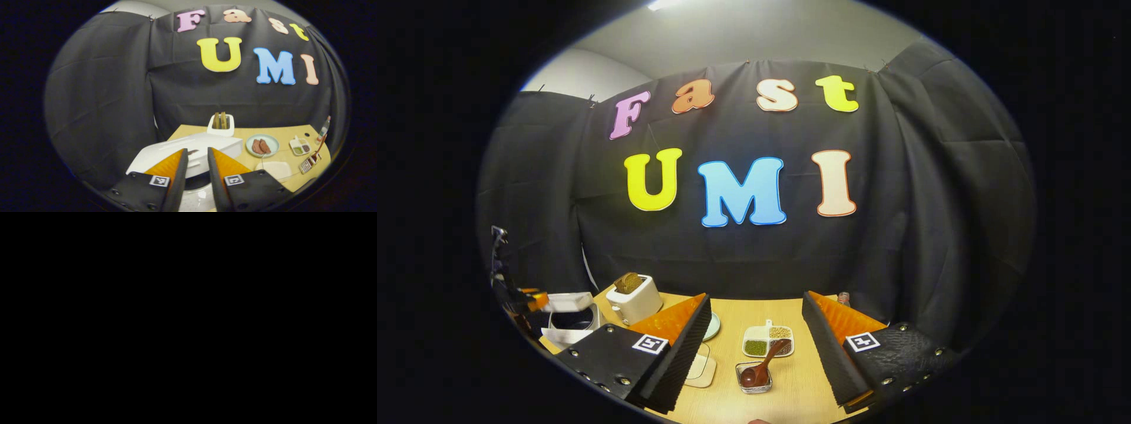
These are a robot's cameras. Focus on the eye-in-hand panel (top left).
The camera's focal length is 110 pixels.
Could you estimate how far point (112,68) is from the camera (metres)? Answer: Approximately 0.572 metres.
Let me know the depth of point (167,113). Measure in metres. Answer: Approximately 0.973 metres.
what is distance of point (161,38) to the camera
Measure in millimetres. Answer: Approximately 771 millimetres.
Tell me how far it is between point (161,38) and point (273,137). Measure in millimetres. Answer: Approximately 1309 millimetres.
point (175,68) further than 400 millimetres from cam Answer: Yes.
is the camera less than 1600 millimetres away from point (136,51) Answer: Yes.
